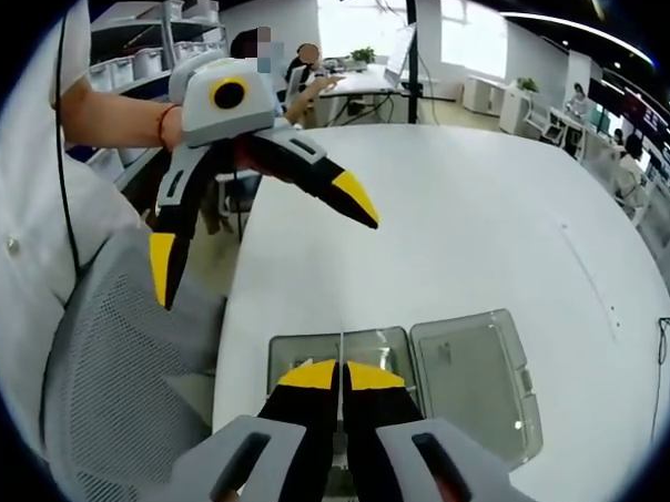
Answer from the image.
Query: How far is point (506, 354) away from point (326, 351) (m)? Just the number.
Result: 0.176
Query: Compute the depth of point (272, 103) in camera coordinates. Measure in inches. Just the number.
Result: 6.2
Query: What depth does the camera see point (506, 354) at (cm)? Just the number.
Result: 16.5
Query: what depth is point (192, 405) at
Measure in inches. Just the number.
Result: 7.1
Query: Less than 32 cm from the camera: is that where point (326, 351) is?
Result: Yes
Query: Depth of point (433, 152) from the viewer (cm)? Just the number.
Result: 48.9
